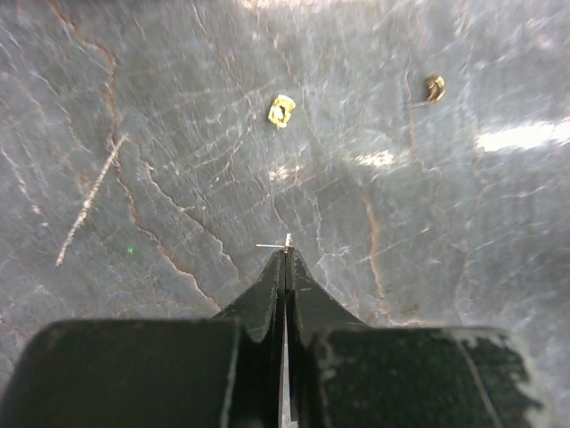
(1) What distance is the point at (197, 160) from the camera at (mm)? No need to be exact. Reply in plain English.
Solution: The camera is 157 millimetres from the point at (197, 160).
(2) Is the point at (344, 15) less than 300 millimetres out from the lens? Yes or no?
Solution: Yes
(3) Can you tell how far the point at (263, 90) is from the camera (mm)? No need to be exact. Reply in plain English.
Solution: It's about 154 millimetres away.
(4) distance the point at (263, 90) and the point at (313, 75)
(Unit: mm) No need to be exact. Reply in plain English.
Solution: Somewhere around 24 millimetres.
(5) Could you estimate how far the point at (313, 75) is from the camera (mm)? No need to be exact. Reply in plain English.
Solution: Close to 156 millimetres.
